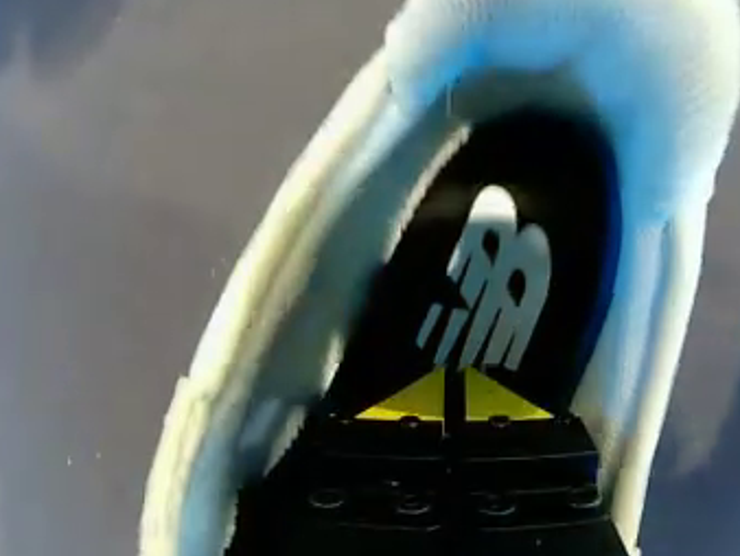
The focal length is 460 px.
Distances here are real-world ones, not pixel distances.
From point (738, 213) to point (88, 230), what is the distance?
0.268 metres

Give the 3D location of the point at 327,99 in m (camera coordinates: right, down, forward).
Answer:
(-0.017, -0.065, 0.161)

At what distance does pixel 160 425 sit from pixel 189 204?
8.6 cm

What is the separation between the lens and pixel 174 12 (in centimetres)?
17.3

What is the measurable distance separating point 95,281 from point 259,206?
0.267 ft

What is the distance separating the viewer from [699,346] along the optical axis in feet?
0.456

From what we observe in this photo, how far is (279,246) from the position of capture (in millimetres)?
78

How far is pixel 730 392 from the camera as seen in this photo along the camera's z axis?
13.6 cm

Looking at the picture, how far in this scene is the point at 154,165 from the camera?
16.8cm

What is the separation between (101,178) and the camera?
0.561 ft

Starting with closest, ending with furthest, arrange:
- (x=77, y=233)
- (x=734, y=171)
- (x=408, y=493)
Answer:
(x=408, y=493), (x=734, y=171), (x=77, y=233)

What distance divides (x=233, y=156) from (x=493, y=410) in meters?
0.128

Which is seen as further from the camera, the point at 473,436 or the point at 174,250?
the point at 174,250

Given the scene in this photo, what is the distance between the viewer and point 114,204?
0.169 m

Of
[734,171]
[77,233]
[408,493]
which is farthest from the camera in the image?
[77,233]

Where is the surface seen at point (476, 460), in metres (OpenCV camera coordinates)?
(0.017, 0.033, 0.076)

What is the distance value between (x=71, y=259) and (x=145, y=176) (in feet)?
0.171

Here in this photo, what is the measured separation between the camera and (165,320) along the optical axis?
0.163 m

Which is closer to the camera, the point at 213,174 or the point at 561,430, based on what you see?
the point at 561,430

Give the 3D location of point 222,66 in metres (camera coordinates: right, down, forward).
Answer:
(-0.064, -0.082, 0.168)

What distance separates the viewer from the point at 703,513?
134 mm

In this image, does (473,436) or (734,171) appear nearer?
(473,436)
